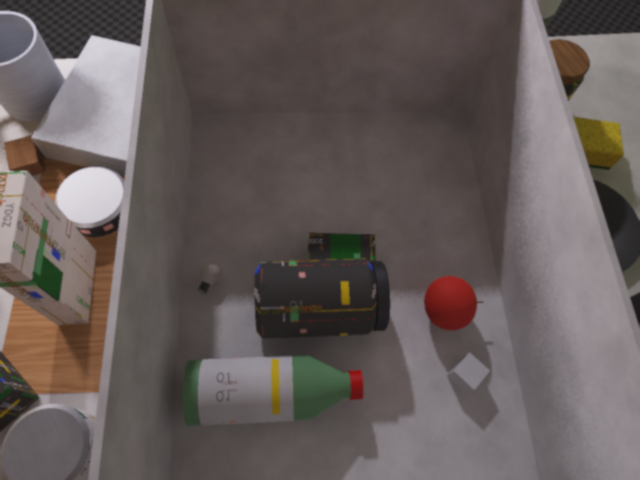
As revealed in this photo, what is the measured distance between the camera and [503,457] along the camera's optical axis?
1.827ft

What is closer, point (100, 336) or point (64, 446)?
point (64, 446)

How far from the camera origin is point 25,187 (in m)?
0.463

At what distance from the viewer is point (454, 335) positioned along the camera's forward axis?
0.610 metres

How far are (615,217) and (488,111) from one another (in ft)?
0.728

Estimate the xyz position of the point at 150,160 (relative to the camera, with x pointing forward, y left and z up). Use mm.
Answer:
(489, 160, 75)

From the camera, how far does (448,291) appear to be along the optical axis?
569 mm

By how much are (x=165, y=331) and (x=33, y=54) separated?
1.278 ft

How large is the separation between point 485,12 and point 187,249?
447mm

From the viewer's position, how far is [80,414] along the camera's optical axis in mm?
458

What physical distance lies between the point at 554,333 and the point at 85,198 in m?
0.546

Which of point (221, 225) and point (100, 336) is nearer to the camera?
point (100, 336)

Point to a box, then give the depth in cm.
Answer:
(43,252), 49.2 cm

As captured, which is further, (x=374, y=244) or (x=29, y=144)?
(x=29, y=144)

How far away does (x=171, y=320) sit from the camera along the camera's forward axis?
0.560 metres

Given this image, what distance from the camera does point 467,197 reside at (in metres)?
0.690

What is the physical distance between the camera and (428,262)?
64.8 centimetres

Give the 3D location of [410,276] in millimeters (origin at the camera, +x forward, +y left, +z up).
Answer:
(639, -112, -45)

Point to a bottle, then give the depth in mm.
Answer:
[263,389], 510 mm
